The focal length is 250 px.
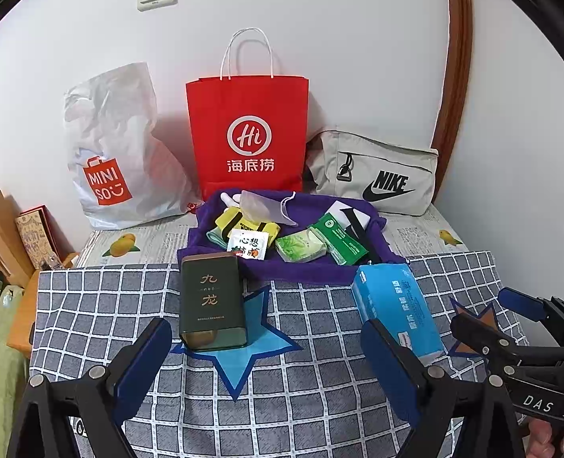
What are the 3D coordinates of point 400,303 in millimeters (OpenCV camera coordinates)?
(160, 95, 288)

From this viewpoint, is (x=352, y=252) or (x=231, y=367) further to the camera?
(x=352, y=252)

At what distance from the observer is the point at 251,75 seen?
0.461m

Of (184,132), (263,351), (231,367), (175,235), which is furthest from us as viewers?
(184,132)

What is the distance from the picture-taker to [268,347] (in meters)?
0.293

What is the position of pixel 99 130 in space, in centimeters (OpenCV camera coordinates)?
(-29.5, -17.3, 29.8)

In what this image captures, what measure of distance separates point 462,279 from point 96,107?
73.6 cm

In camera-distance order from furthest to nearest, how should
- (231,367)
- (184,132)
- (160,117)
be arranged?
(184,132), (160,117), (231,367)

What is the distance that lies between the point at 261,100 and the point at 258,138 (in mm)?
78

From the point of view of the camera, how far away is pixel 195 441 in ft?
0.582

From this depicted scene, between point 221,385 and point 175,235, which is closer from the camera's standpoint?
point 221,385

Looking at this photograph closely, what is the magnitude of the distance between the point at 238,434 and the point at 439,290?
0.402m

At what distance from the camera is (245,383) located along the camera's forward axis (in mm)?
250

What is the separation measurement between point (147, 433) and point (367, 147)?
634 millimetres

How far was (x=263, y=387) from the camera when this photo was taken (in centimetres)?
24.7

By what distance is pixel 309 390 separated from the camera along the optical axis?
0.806 feet

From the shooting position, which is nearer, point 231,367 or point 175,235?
point 231,367

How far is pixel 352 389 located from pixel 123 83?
0.549 m

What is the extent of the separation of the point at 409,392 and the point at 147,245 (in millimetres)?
475

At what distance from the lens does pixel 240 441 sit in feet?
0.625

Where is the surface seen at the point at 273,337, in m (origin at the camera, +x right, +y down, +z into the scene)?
(-0.010, 0.145, 0.303)

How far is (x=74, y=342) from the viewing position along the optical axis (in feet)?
0.788

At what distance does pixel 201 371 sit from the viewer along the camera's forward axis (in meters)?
0.256
